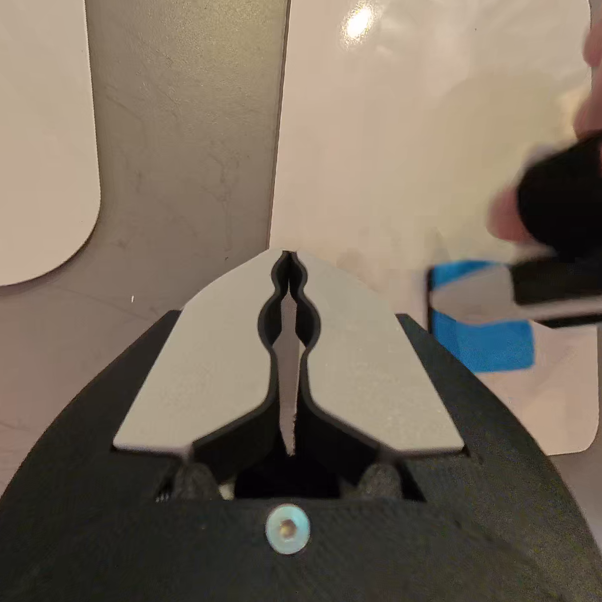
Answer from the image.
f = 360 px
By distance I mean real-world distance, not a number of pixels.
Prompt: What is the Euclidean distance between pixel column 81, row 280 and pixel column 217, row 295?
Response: 52 mm

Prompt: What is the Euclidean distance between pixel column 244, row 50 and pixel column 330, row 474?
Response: 178 mm

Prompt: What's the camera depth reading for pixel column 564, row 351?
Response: 225 mm

